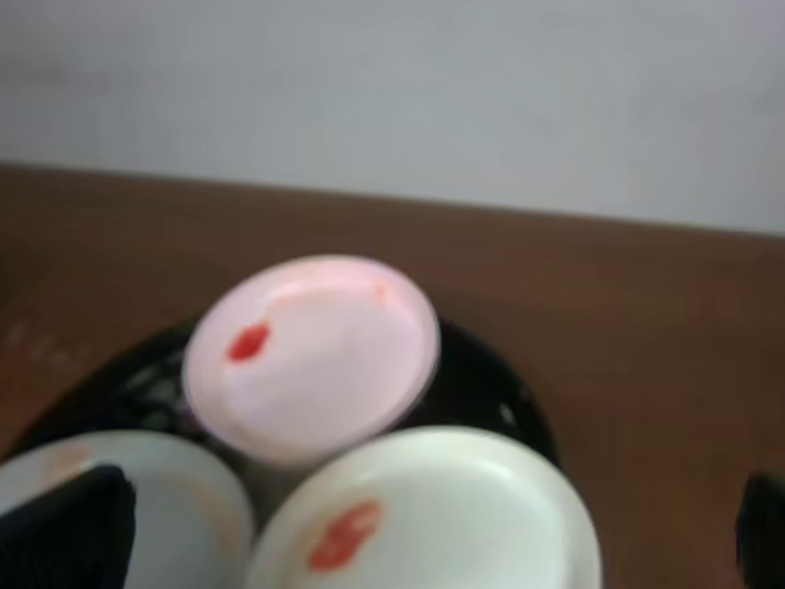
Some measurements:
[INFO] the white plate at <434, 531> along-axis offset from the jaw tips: 20 centimetres.
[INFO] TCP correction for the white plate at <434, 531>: 0 centimetres right; 22 centimetres down.
